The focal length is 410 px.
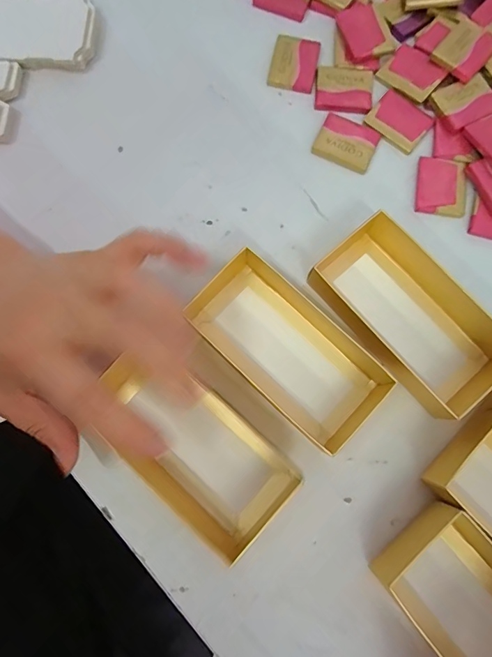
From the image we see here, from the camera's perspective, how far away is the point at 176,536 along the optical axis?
235 mm

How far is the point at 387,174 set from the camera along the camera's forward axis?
0.914ft

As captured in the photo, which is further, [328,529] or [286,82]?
[286,82]

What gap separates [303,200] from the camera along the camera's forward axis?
0.906 feet

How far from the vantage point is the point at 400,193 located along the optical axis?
0.907 ft

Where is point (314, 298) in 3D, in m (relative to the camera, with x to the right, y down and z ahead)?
(0.043, -0.019, 0.261)

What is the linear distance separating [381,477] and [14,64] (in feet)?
1.178

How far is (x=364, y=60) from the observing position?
0.289 metres

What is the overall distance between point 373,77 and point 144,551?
0.342m

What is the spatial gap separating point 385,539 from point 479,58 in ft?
1.040

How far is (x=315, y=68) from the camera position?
0.290 meters

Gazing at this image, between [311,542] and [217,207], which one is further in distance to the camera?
[217,207]

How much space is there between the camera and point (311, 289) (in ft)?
0.860

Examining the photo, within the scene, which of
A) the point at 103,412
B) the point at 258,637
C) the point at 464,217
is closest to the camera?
the point at 103,412

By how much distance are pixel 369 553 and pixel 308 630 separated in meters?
0.054

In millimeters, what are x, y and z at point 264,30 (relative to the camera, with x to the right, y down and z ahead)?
(13, -216, 299)

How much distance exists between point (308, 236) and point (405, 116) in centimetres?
10.9

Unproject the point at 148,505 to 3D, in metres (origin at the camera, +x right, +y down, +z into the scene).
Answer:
(-0.056, 0.101, 0.237)

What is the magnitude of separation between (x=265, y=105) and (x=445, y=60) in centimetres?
12.5

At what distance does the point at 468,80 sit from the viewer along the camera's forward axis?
0.283 metres

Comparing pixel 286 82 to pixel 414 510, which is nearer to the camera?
pixel 414 510

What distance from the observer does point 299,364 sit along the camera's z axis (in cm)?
26.0

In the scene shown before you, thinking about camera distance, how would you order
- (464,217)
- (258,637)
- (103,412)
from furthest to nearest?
(464,217) > (258,637) > (103,412)
